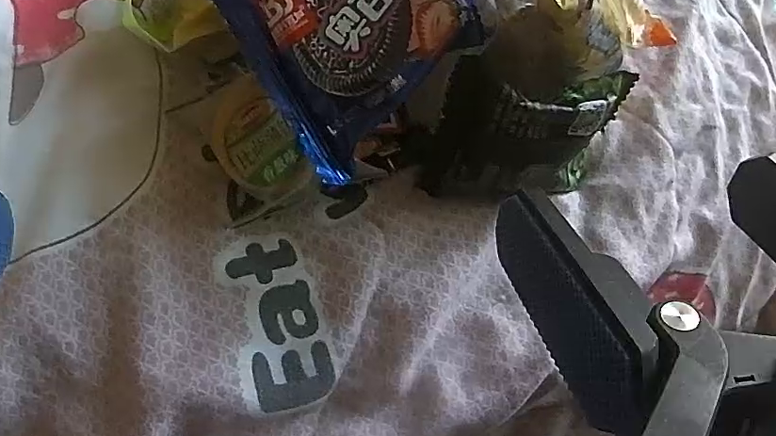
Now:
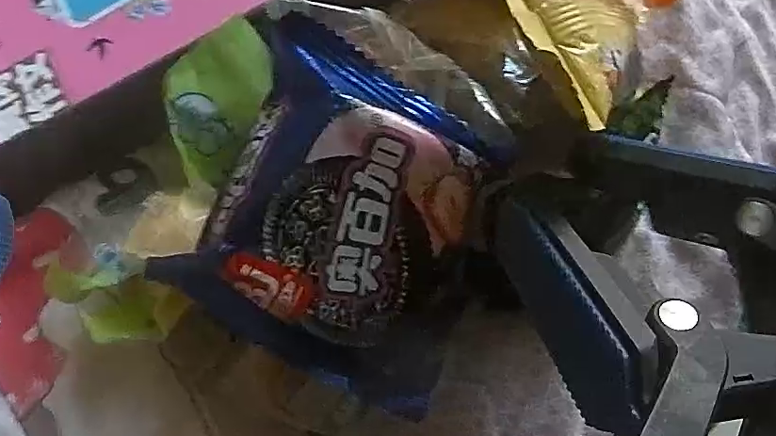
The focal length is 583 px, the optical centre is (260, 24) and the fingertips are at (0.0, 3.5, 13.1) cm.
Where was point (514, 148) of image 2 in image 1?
[496, 26]
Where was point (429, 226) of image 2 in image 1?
[414, 28]
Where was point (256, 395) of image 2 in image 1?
[212, 132]
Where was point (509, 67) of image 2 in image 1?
out of view
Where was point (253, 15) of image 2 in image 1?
out of view
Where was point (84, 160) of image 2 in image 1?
out of view
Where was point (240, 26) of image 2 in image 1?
out of view
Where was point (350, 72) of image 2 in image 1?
out of view
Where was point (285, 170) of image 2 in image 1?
out of view
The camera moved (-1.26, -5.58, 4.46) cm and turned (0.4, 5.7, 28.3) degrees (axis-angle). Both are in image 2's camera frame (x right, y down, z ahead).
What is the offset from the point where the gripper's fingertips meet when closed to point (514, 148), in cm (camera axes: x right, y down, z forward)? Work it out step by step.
Match in image 1: (496, 26)
Lens distortion: too large to triangulate
Estimated depth: about 12.3 cm
Right of the camera: about 5.8 cm
Down from the camera: about 2.9 cm
Offset = (right, down, depth) - fingertips = (5.8, 2.9, 12.3) - (0.0, 3.5, 13.1) = (5.8, -0.6, -0.8) cm
Between the fingers? no
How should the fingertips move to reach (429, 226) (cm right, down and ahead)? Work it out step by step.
Match in image 1: (414, 28)
Lens distortion: large, but it has little effect on this depth
With the camera's turn undone = (414, 28) rotated by (-0.4, -5.7, -28.3) degrees = (340, -26)
Disparity in y = -26 - 226 = -252 px
Pixels from centre = -26 - 24 = -50 px
Depth = (focal length * move down - pixels from centre * move ahead) / disparity = (583 * (-5.58) - (-50) * 4.46) / (-252) = (-3253.14 - (-223)) / (-252) = -3030.14 / (-252) = 12.0 cm
Right of the camera: about 3.8 cm
Down from the camera: about 4.5 cm
Offset = (right, down, depth) - fingertips = (3.8, 4.5, 12.0) - (0.0, 3.5, 13.1) = (3.8, 1.0, -1.1) cm
Between the fingers? maybe
